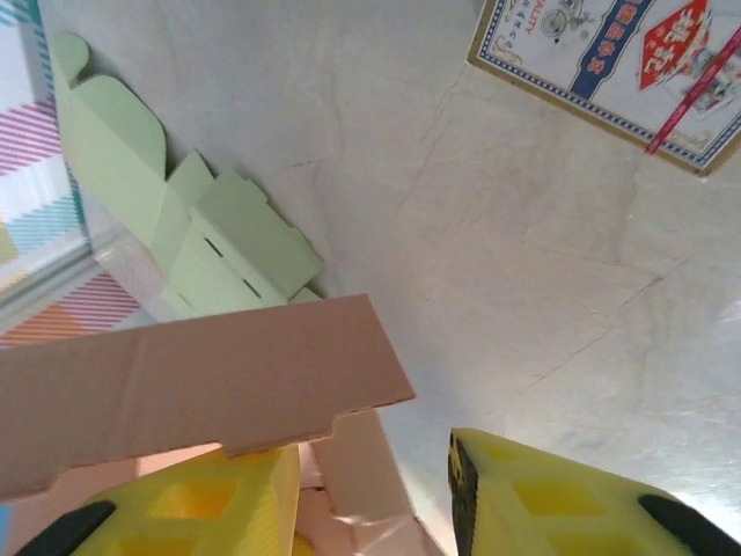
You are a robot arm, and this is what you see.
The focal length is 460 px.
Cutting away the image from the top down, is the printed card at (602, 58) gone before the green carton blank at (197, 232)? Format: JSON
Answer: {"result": "yes"}
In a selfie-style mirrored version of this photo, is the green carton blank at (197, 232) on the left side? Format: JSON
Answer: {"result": "no"}
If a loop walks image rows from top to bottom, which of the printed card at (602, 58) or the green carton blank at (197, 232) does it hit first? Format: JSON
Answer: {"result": "the printed card"}
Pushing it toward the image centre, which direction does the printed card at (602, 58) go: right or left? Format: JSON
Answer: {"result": "left"}
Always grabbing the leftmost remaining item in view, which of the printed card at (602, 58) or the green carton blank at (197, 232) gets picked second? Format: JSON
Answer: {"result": "the printed card"}
